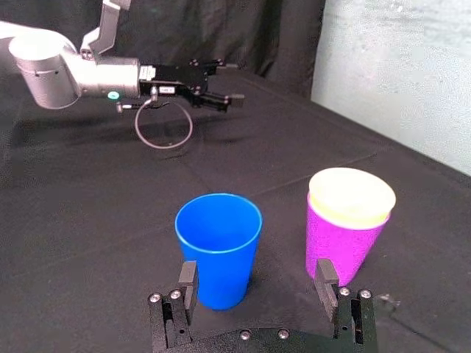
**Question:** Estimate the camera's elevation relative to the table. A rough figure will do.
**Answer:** The camera is at 226 mm.

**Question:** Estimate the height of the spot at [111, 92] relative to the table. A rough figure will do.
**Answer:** Its height is 98 mm.

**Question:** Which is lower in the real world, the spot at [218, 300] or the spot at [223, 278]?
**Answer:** The spot at [218, 300] is lower.

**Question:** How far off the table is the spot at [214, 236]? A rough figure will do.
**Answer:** It's 40 mm up.

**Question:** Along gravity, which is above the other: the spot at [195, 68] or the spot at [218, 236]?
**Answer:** The spot at [195, 68] is higher.

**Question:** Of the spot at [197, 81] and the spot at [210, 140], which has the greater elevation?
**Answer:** The spot at [197, 81] is higher.

